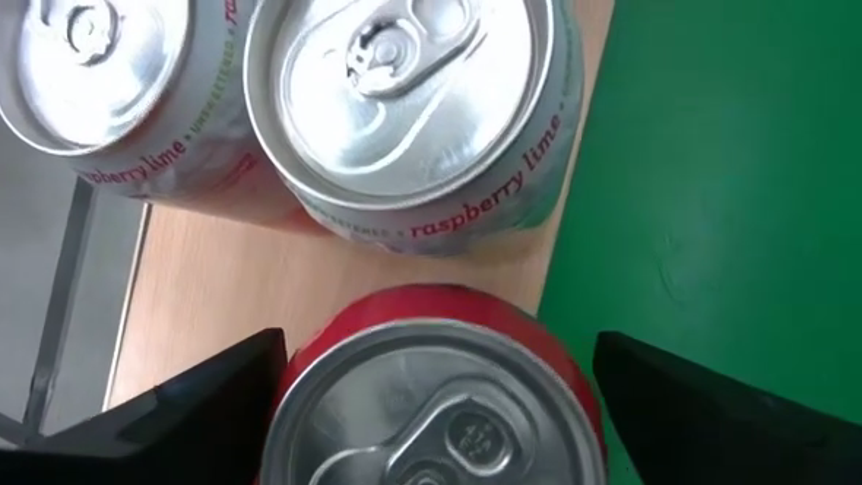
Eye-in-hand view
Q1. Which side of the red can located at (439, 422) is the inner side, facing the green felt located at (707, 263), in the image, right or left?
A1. right

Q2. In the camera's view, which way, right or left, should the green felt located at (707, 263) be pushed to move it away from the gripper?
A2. right

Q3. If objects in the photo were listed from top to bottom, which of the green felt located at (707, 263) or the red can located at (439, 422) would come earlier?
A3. the green felt

